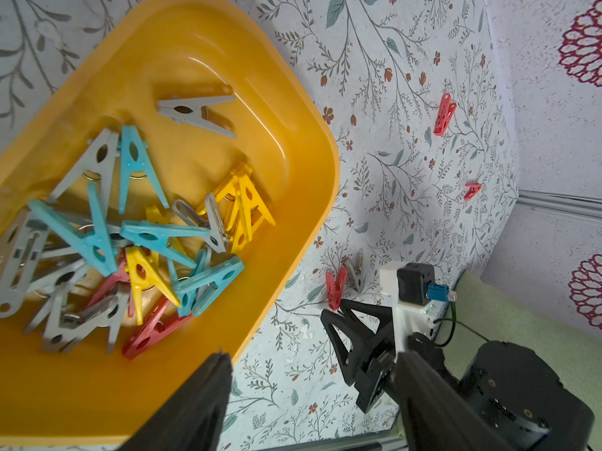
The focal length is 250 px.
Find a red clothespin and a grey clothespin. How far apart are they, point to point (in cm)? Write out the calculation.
Red clothespin: at (446, 111), depth ≈ 39.3 cm
Grey clothespin: at (185, 110), depth ≈ 18.1 cm
Difference in the image plane ≈ 30.7 cm
Depth difference = 39.3 - 18.1 = 21.2 cm
Total distance = √(difference in the image plane² + depth difference²) = √(30.7² + 21.2²) = 37.3 cm
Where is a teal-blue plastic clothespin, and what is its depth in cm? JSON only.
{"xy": [92, 245], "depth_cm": 15.6}
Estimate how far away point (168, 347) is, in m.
0.216
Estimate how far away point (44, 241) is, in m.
0.151
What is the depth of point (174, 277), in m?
0.201
